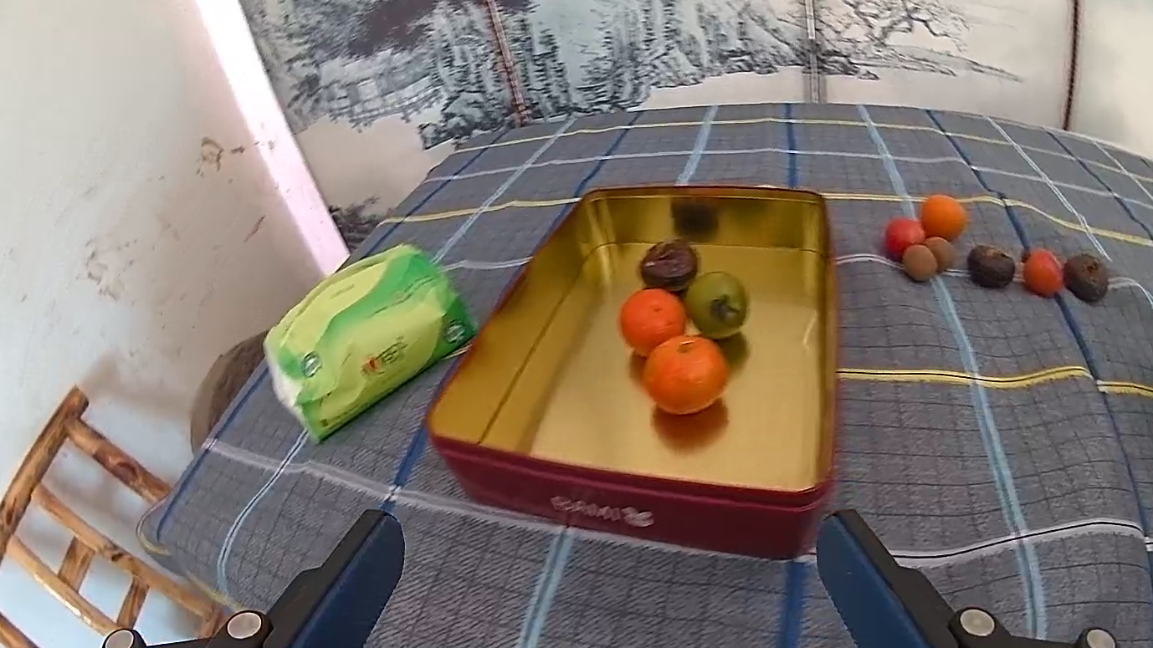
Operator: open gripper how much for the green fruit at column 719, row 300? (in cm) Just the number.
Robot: 3.4
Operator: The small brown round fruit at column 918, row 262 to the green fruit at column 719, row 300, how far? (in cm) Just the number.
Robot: 15.3
